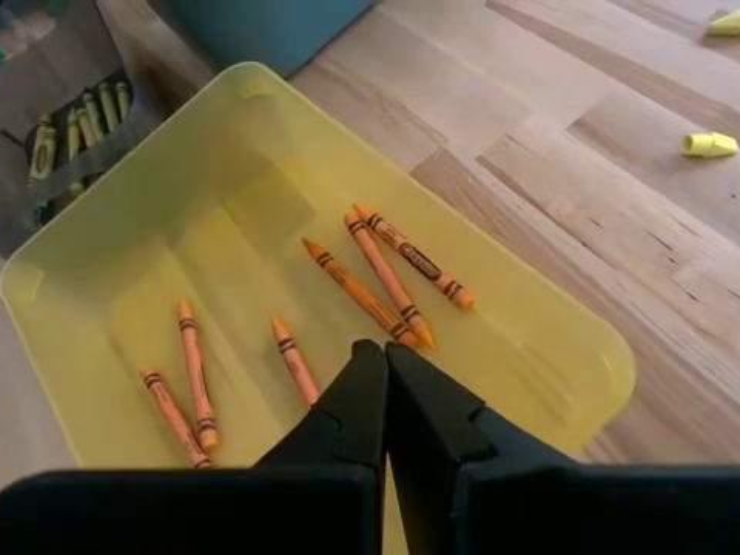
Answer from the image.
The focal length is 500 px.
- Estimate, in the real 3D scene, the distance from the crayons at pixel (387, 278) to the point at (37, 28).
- 360 mm
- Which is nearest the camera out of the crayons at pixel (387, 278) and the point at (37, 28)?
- the crayons at pixel (387, 278)
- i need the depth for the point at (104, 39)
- 402 mm
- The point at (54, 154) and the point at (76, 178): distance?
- 151 mm
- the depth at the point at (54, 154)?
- 382 mm
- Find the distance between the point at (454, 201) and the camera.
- 285 mm
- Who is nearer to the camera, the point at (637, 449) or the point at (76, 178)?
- the point at (637, 449)
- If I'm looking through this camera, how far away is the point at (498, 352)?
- 244 mm
